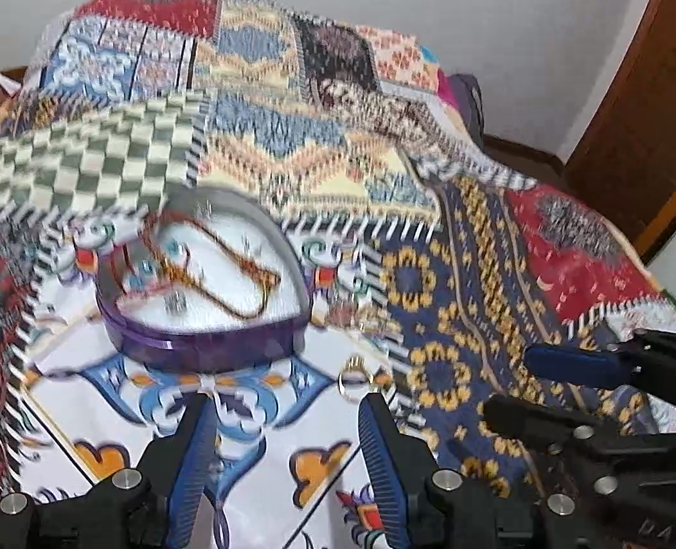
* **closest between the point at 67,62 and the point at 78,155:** The point at 78,155.
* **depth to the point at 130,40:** 46 cm.
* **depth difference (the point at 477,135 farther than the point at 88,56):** 111 cm.
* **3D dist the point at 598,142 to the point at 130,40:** 219 cm.
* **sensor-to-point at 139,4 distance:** 48 cm.
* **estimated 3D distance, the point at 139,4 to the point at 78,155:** 49 cm.
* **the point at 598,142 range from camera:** 173 cm.
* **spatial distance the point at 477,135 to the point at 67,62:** 150 cm.
